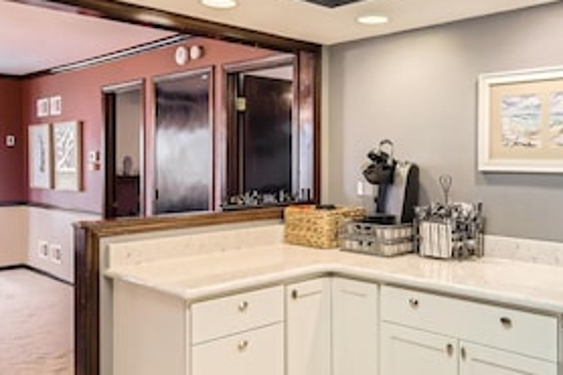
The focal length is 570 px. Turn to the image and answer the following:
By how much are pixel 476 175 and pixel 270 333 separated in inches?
48.5

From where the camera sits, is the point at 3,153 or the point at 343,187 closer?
the point at 343,187

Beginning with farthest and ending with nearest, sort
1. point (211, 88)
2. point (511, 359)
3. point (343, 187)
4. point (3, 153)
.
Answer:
point (3, 153) → point (211, 88) → point (343, 187) → point (511, 359)

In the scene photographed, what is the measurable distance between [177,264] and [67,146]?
14.0 ft

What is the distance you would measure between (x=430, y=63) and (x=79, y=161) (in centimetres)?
444

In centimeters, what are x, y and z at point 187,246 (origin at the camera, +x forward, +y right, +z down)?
(277, -43, 28)

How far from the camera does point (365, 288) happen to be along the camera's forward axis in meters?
2.43

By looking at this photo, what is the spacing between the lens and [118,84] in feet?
18.1

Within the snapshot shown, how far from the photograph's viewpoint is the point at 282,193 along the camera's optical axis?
3.46m

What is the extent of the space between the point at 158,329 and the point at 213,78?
7.83ft

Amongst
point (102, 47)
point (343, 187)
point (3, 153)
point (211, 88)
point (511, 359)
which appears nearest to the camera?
point (511, 359)

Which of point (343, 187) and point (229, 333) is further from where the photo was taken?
point (343, 187)

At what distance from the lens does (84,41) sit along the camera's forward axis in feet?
16.4

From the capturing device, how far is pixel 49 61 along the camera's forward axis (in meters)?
6.16

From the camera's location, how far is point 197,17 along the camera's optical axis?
2815 mm

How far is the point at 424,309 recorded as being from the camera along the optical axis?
7.20ft

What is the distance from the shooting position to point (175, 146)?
478 centimetres

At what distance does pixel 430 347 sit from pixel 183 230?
1.27m

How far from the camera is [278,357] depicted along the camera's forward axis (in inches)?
94.5

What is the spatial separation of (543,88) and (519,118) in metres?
0.17

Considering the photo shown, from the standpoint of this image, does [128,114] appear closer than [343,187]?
No

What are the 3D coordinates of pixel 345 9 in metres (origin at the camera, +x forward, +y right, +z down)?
(2.62, 0.31, -0.84)

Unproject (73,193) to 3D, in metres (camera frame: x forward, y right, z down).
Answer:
(6.36, -2.20, 0.05)
